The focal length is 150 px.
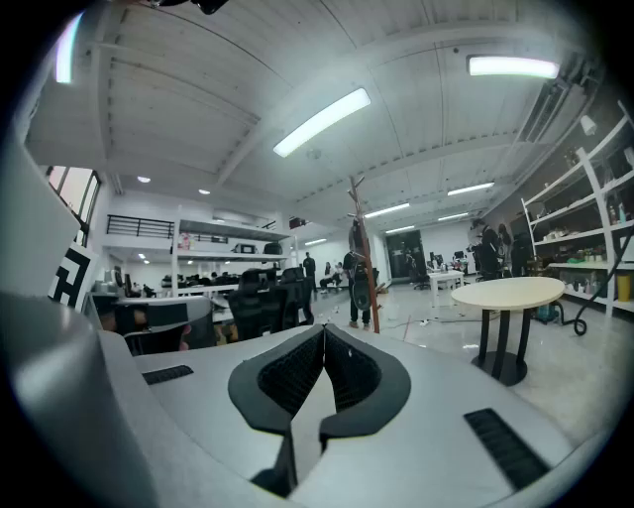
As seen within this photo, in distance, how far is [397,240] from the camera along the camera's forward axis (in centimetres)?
522.3

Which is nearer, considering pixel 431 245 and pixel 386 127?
pixel 386 127

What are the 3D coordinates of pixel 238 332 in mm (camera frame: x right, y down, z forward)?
(-660, 625, 994)

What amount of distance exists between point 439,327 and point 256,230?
3.15 meters

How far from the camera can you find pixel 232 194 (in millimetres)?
2435

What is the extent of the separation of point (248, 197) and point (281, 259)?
135.9cm

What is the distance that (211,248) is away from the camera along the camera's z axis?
566.3cm

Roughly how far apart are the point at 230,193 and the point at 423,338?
385.0 cm

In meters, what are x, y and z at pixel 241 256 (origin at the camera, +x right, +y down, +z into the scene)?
(-1.152, 0.055, 1.955)

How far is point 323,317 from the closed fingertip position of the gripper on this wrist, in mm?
3601

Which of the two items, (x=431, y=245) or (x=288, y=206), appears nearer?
(x=288, y=206)

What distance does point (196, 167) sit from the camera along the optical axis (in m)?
1.73

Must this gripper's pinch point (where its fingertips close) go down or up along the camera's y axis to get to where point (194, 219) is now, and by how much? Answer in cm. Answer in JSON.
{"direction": "up", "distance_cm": 44.4}

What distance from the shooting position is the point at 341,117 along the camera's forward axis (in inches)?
43.99

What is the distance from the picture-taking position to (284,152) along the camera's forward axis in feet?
4.95

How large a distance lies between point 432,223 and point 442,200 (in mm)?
1103

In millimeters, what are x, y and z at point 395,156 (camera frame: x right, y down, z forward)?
(1215, -1610, 2110)

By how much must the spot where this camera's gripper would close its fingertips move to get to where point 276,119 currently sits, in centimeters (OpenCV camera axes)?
(-45.7, -139.0, 107.2)

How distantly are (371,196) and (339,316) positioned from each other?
304.9 centimetres

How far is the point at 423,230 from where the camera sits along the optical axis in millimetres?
4751

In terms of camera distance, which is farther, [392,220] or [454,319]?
[392,220]

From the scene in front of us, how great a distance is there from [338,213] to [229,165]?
3375 mm

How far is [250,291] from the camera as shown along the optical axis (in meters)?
1.00

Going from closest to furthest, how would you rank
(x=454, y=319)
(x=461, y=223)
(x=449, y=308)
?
(x=454, y=319)
(x=449, y=308)
(x=461, y=223)

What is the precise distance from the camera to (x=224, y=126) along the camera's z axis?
1.25m

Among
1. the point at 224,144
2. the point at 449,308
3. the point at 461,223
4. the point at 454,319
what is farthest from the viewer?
the point at 461,223

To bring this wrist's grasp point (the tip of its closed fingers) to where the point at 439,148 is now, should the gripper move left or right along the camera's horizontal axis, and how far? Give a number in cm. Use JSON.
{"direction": "right", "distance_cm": 187.4}
